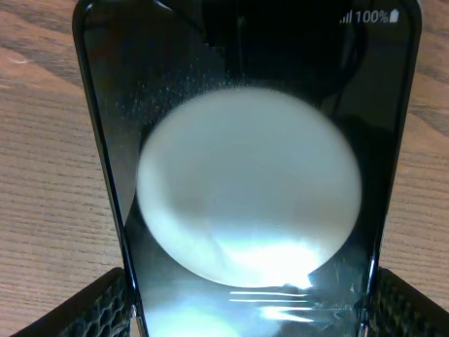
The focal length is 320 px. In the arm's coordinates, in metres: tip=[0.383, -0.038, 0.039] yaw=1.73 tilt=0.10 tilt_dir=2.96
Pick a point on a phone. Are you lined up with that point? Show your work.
Phone: at (168, 50)
Going straight down, the gripper lands at: (249, 287)
Gap right in the image ≈ -0.019 m
Gap up in the image ≈ 0.066 m
Image right, in the arm's axes = (cos(yaw), sin(yaw)) = (cos(1.73), sin(1.73)) = (-0.159, 0.987)
Image up, in the arm's axes = (-sin(yaw), cos(yaw)) = (-0.987, -0.159)
Move = gap right × image right + gap up × image up = -0.019 × (-0.159, 0.987) + 0.066 × (-0.987, -0.159) = (-0.062, -0.029) m
New position = tip + move = (0.383, -0.038) + (-0.062, -0.029) = (0.321, -0.067) m
Distance to move = √((-0.062)² + (-0.029)²) = 0.068 m
Lined up (within 0.02 m)? 0.068 ≥ 0.02, so no
